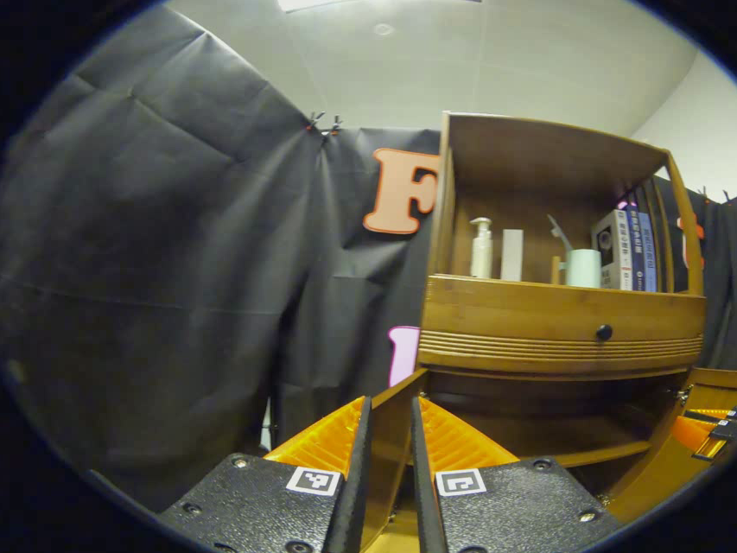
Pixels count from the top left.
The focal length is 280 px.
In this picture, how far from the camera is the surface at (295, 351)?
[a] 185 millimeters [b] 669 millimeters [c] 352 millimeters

b

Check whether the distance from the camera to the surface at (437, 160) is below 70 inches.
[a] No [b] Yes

b

